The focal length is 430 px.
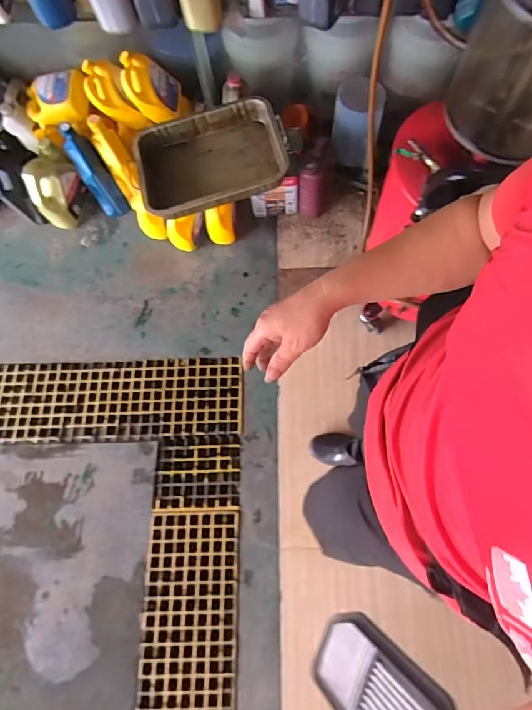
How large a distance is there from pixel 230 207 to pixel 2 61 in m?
0.97

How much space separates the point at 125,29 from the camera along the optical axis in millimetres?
1186

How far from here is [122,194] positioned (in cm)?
175.1

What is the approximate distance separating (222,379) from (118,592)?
71.8cm

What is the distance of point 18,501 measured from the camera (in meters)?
1.57

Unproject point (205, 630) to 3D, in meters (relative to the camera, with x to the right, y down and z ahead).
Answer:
(-0.172, 0.814, 1.432)

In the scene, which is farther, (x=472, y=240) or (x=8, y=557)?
(x=8, y=557)

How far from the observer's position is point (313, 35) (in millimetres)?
1572

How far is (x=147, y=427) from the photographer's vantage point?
1.60m

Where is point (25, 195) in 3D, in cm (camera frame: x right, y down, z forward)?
(-89.6, -60.7, 163.5)

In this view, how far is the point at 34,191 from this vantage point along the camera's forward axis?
158.8cm

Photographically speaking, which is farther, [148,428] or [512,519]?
[148,428]

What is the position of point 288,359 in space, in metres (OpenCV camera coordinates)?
(0.029, 0.002, 0.517)

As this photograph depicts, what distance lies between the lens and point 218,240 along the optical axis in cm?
173.1

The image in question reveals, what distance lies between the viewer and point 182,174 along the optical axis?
151.7 cm

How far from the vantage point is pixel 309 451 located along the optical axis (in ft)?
4.96

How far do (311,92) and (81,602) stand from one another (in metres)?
2.21

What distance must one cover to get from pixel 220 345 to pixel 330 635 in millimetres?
1012

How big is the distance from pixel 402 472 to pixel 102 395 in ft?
4.56

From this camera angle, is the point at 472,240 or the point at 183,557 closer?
the point at 472,240

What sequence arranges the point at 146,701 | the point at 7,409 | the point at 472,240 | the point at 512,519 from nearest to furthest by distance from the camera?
the point at 512,519 < the point at 472,240 < the point at 146,701 < the point at 7,409

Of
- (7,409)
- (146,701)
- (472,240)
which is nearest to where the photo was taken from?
(472,240)

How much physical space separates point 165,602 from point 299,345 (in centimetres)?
126.1
